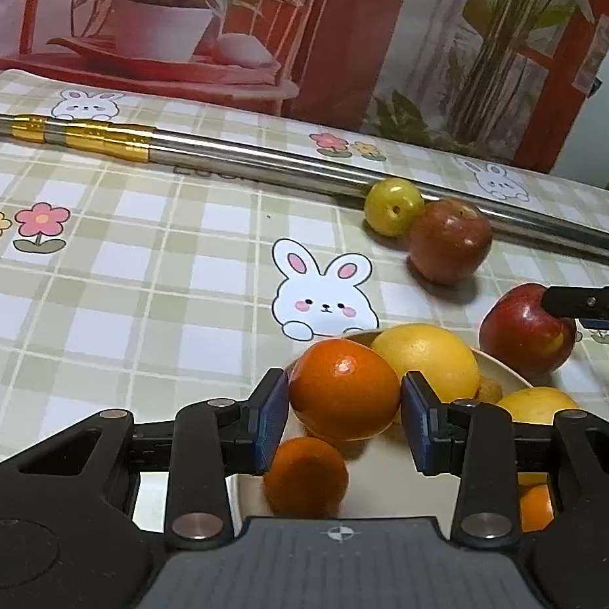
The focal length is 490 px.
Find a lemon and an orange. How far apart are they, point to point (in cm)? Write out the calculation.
Lemon: pixel (426, 349), depth ≈ 24.5 cm
Orange: pixel (342, 387), depth ≈ 14.9 cm
Difference in the image plane ≈ 4.3 cm
Depth difference = 24.5 - 14.9 = 9.6 cm
Total distance = √(difference in the image plane² + depth difference²) = √(4.3² + 9.6²) = 10.5 cm
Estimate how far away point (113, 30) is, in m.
0.57
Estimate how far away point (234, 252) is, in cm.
33.9
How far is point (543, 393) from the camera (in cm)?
24.2
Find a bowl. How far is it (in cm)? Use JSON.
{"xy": [385, 485], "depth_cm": 23.2}
